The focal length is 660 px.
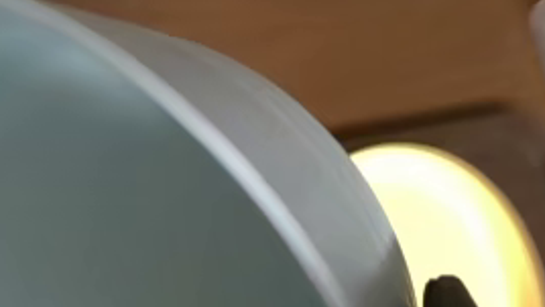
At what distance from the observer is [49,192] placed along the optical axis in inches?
5.62

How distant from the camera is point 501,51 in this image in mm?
466

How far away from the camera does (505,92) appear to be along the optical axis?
0.457 meters

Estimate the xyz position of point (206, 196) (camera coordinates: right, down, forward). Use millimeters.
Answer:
(-11, 8, 128)

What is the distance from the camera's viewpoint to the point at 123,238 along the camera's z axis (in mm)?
140

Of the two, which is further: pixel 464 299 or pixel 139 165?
pixel 139 165

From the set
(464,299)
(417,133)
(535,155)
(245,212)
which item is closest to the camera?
(464,299)

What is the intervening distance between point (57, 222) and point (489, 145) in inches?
13.64

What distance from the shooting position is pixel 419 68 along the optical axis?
431 millimetres

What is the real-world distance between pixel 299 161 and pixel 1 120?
73mm

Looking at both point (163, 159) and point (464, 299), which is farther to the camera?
point (163, 159)

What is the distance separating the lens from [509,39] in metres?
0.474

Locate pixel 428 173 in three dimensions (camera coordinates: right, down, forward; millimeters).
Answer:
(95, 13, 397)

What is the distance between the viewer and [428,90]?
42.7 centimetres

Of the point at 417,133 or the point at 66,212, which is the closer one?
the point at 66,212

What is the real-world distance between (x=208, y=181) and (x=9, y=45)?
42 mm

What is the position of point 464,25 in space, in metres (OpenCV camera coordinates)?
(0.139, -0.092, 0.458)

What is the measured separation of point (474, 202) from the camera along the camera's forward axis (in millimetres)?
407

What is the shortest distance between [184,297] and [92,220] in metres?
0.024

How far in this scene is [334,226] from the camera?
0.274 ft

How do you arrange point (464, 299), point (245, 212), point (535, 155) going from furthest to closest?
point (535, 155) → point (245, 212) → point (464, 299)

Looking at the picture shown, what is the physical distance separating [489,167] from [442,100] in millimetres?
55

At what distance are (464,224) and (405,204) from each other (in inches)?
1.85
